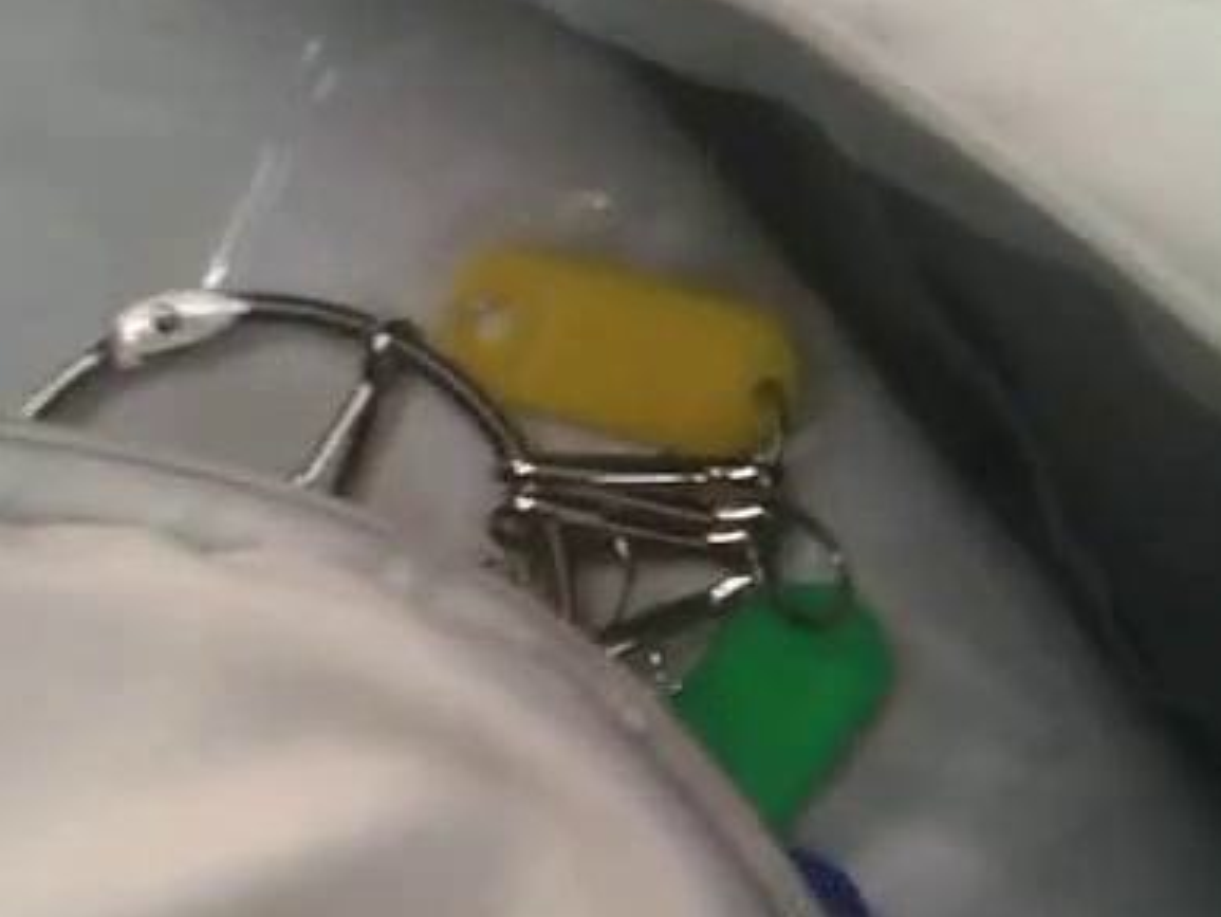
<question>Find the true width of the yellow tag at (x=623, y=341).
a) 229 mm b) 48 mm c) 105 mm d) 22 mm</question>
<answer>d</answer>
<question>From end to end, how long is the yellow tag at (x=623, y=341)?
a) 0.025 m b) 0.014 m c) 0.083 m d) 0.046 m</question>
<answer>d</answer>
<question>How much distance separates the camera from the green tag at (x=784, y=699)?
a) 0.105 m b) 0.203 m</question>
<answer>b</answer>
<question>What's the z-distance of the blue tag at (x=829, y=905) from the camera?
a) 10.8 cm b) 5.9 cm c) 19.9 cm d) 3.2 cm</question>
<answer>c</answer>
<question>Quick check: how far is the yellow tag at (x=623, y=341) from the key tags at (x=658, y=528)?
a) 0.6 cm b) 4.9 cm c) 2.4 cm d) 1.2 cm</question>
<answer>c</answer>
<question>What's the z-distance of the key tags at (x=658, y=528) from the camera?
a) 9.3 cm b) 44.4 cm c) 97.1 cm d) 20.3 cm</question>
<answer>d</answer>
